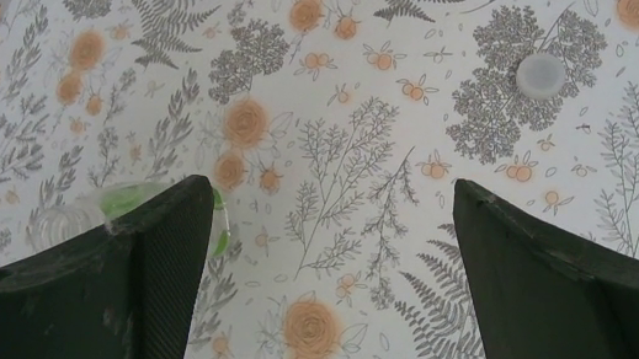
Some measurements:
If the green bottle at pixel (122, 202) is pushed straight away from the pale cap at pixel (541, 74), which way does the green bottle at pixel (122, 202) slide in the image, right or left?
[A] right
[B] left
[B]
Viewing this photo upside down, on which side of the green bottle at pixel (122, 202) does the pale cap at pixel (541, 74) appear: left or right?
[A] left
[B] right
[A]
